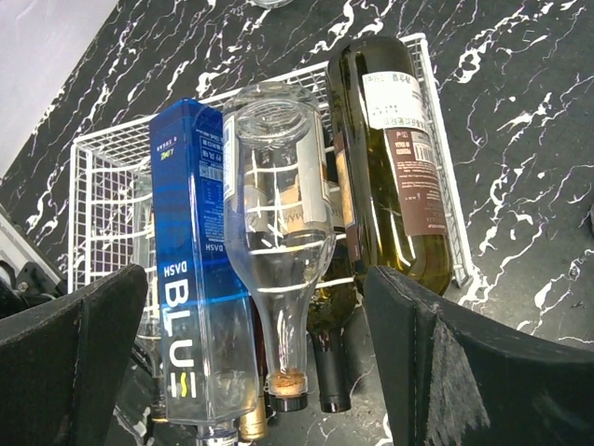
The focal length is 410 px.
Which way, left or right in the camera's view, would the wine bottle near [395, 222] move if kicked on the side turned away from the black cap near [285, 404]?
Left.
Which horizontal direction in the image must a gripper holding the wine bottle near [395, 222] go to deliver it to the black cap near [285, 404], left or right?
Left.
